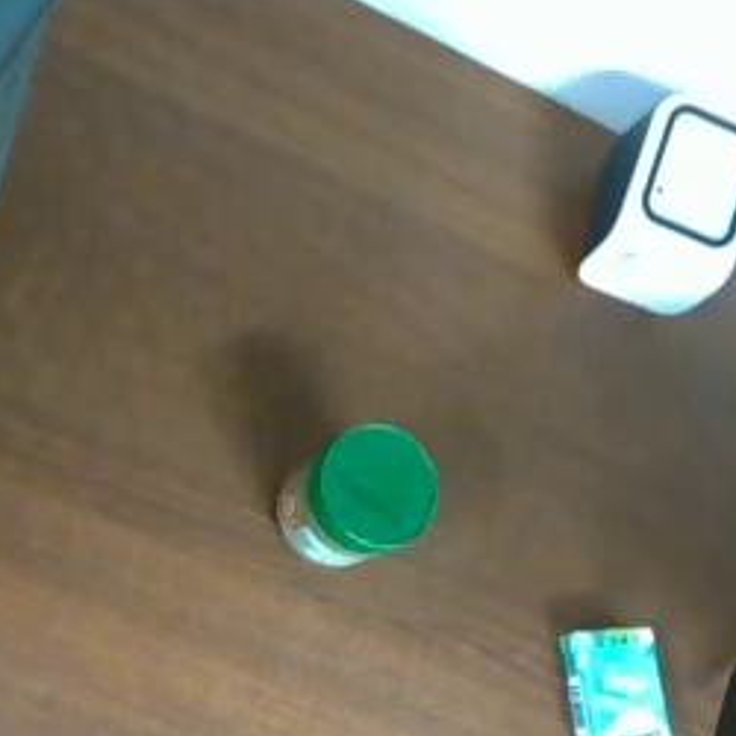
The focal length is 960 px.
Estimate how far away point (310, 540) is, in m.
0.54
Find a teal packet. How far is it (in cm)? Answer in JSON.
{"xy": [613, 672], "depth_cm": 58.2}
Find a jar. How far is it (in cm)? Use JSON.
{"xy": [357, 499], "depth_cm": 49.9}
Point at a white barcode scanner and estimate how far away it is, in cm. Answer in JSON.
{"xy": [684, 157], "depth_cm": 64.0}
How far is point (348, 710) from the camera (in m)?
0.55
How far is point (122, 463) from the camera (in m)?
0.56
